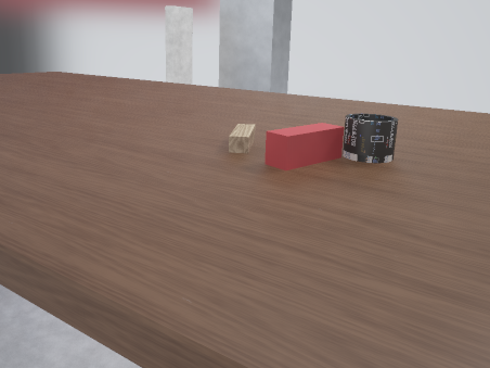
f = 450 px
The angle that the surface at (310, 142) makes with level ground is 90 degrees.
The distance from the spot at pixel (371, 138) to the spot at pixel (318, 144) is 2.4 inches.
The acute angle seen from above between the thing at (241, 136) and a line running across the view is 84 degrees.
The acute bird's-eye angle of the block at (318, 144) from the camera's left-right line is 42 degrees.
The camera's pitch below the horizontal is 18 degrees.
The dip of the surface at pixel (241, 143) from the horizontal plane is 90 degrees.
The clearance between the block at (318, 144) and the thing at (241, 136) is 1.8 inches.
